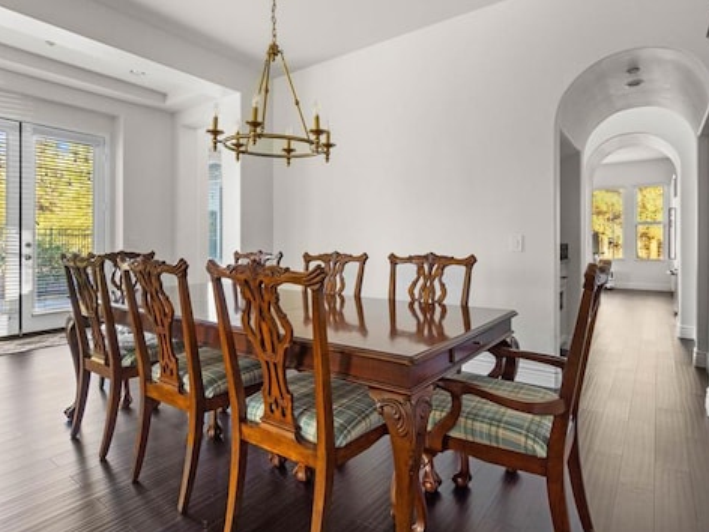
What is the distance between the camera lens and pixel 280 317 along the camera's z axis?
1.49 metres

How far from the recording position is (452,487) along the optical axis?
216 cm

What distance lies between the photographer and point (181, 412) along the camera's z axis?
298 centimetres

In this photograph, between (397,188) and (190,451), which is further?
(397,188)

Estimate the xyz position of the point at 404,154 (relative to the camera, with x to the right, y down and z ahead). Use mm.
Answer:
(462, -1055, 4247)

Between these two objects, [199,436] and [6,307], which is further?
[6,307]

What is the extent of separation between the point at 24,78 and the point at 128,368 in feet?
13.3

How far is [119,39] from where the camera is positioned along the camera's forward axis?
367 cm

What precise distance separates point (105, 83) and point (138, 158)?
1.02 m

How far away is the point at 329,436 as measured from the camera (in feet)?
5.00

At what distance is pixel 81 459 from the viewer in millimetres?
2294

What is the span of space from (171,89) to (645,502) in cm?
589

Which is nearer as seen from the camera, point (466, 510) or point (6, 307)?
point (466, 510)

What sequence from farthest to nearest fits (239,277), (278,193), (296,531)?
1. (278,193)
2. (296,531)
3. (239,277)

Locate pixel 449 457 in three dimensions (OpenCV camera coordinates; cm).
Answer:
(49, 99, 245)

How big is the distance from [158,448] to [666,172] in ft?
37.5

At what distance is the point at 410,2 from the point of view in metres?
3.64

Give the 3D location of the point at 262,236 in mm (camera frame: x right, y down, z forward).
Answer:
(-1067, -341, 5104)

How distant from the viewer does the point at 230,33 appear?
4121 millimetres

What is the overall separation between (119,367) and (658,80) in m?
4.41

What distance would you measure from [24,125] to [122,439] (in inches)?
162

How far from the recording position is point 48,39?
11.6 feet

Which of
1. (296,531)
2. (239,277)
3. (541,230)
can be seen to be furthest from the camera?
(541,230)
